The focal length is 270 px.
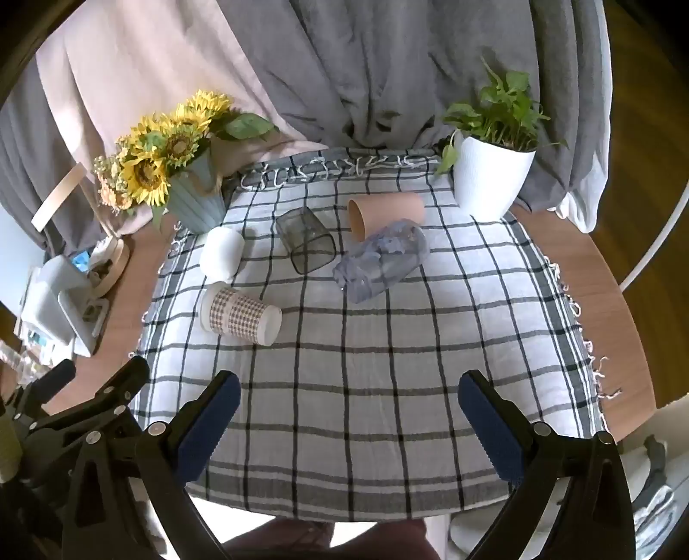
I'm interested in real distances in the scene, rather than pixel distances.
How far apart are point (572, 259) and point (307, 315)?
0.482 m

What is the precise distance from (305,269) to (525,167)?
1.267 ft

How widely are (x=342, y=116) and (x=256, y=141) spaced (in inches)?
7.59

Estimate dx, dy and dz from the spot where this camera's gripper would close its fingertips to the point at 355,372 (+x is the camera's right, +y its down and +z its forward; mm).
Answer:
(8, 53, 173)

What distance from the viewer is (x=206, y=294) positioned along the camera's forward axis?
0.994 feet

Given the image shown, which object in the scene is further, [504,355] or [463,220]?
[463,220]

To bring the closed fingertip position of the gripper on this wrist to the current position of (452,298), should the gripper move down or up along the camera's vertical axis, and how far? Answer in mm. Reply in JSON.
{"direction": "up", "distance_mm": 33}

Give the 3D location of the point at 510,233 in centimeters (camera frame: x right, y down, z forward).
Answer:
(28.3, -10.9, 39.3)

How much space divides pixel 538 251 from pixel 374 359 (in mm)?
326

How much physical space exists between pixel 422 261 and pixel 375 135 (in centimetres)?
32.6

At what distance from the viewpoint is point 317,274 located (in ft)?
1.277

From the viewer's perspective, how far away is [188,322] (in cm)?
36.4

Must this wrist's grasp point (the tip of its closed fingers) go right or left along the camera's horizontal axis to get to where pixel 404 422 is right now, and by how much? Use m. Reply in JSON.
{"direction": "right", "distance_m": 0.061}

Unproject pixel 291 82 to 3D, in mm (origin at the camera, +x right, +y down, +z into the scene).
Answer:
(-103, -388, 359)

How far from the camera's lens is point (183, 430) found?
0.062m

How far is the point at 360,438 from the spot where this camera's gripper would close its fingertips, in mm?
176

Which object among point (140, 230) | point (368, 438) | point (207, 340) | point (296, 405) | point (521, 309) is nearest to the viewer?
point (368, 438)

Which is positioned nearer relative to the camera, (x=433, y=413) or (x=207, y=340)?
(x=433, y=413)

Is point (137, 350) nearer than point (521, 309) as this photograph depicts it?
No

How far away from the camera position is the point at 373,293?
1.051 ft

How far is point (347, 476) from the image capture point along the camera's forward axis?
23.6 centimetres

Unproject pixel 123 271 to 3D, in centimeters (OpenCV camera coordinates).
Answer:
(-55.2, -6.1, 47.6)

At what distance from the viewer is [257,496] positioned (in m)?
0.225

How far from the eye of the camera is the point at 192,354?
13.15 inches

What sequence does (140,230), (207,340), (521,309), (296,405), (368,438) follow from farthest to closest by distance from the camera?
(140,230) > (207,340) > (521,309) > (296,405) > (368,438)

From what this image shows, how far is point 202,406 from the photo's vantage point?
7.5 centimetres

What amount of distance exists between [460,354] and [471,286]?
105 millimetres
